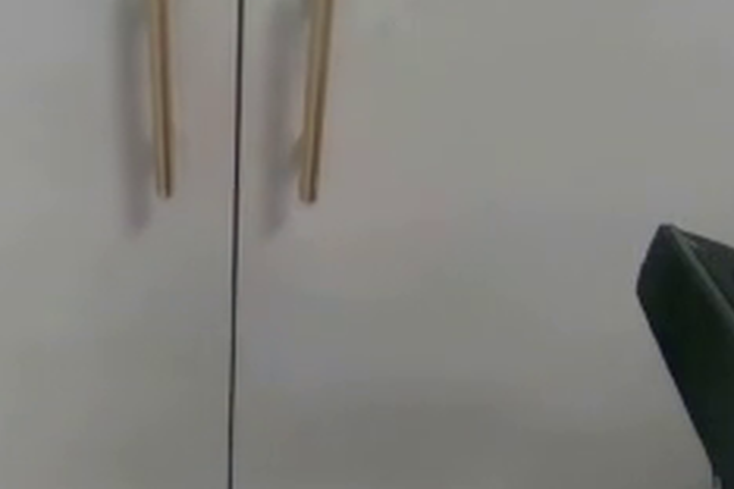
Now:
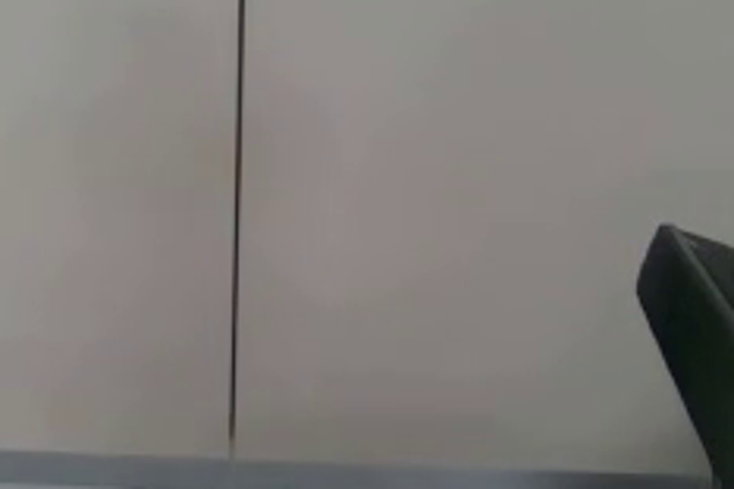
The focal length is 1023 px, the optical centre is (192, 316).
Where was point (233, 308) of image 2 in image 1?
[228, 474]
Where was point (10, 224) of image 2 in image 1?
[39, 413]
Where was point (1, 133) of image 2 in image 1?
[33, 350]
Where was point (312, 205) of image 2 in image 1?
[293, 401]
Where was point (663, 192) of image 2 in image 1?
[586, 395]
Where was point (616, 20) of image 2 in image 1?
[540, 278]
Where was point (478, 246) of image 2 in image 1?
[434, 431]
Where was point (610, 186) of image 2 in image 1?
[542, 391]
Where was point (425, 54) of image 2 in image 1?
[384, 300]
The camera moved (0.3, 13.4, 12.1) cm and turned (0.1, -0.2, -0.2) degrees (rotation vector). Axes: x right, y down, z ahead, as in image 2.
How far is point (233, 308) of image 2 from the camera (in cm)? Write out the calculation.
Same point in image 1: (228, 474)
Lens distortion: small
With the camera's turn undone = (228, 474) rotated by (-0.1, 0.2, 0.2) degrees = (231, 476)
Shift in y = 476 - 308 = 168 px
Pixels from centre = 476 - 316 = 160 px
Depth = (focal length * move down - pixels from centre * move ahead) / shift = (1023 * 13.4 - 160 * 12.1) / 168 = (13708.2 - 1936) / 168 = 11772.2 / 168 = 70.1 cm
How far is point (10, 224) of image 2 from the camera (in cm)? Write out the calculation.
Same point in image 1: (39, 413)
Lens distortion: small
With the camera's turn undone = (39, 413) rotated by (-0.1, 0.2, 0.2) degrees = (42, 414)
Shift in y = 414 - 224 = 190 px
Pixels from centre = 414 - 316 = 98 px
Depth = (focal length * move down - pixels from centre * move ahead) / shift = (1023 * 13.4 - 98 * 12.1) / 190 = (13708.2 - 1185.8) / 190 = 12522.4 / 190 = 65.9 cm
